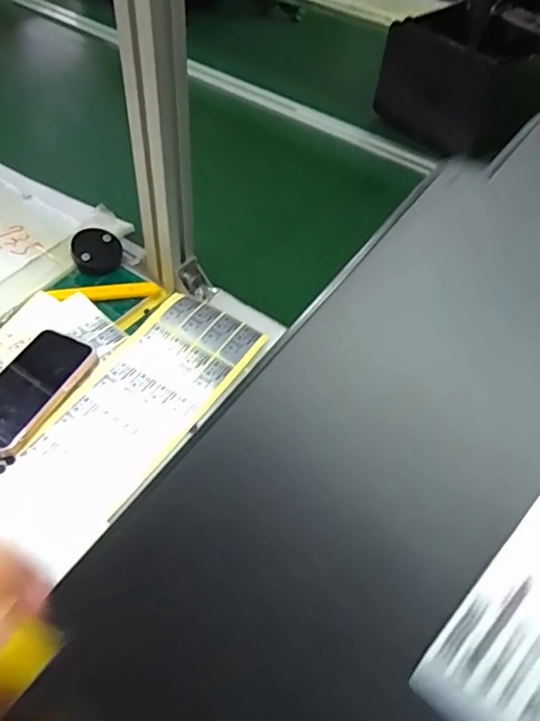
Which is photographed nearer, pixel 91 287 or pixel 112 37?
pixel 91 287

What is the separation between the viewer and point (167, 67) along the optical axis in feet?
1.618

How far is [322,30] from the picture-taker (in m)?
1.230

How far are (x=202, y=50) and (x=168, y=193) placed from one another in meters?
0.736

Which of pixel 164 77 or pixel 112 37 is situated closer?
pixel 164 77

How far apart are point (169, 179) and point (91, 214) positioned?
16.6 cm

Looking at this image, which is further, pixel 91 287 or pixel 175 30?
pixel 91 287

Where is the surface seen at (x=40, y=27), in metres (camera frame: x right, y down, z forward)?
(-0.482, -0.687, 1.194)

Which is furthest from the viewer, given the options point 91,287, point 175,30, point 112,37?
point 112,37

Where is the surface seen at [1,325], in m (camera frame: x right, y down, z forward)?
(-0.293, -0.036, 0.587)

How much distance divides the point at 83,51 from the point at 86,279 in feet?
2.523

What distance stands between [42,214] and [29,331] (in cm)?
21.1

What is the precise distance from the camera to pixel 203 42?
1179mm

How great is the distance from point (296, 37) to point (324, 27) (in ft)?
0.210

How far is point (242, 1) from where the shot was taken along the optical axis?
3.926ft

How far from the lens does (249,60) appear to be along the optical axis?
1223 millimetres

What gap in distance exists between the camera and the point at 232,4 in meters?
1.198

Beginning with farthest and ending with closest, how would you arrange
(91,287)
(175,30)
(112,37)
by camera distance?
1. (112,37)
2. (91,287)
3. (175,30)

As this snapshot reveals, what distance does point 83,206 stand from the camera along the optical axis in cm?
71.4

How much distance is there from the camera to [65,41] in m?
1.239

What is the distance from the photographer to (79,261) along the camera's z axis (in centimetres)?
65.3

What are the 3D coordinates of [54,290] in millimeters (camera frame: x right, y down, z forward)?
(-250, -79, 632)

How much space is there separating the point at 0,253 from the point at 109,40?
0.688 m
